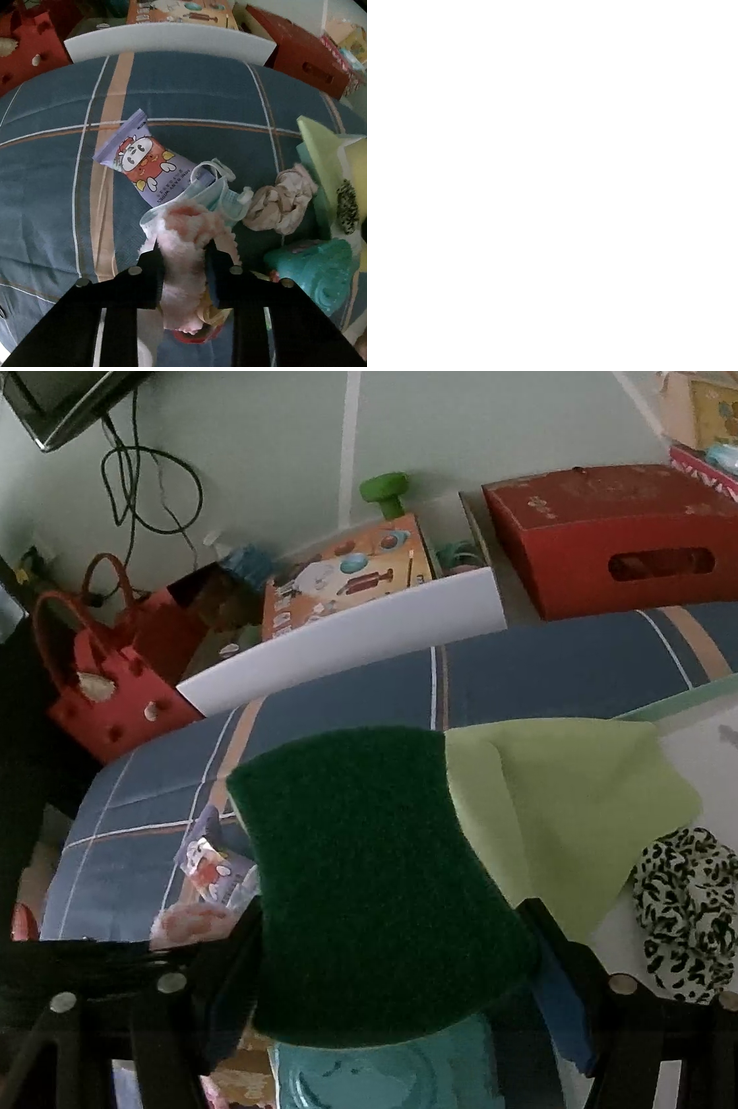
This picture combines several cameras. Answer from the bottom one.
What's the camera depth reading for the green sponge at (373, 890)? Give it in meters. Roughly is fine. Reply in plain English.
=> The camera is 0.10 metres from the green sponge at (373, 890).
depth from camera for the point at (272, 896)
Give it in meters. Roughly is fine. Reply in plain English.
=> Around 0.10 metres.
i need the depth for the point at (102, 909)
Give it in meters. Roughly is fine. Reply in plain English.
=> 0.34 metres.
Estimate the camera's range to the point at (392, 950). Give it in meters. Roughly is fine. Reply in plain English.
=> Its depth is about 0.09 metres.
How far away from the viewer does the point at (525, 941) sit? Give it in meters. Roughly is fine. Reply in plain English.
=> Maybe 0.09 metres.
From the camera, how far is the point at (127, 857)? Give it in meters. Roughly is fine. Reply in plain English.
=> That's 0.37 metres.
How far is the point at (600, 600) to the green sponge at (373, 890)? Give it in meters. Roughly is fine. Reply in plain English.
=> Around 0.42 metres, point to point.
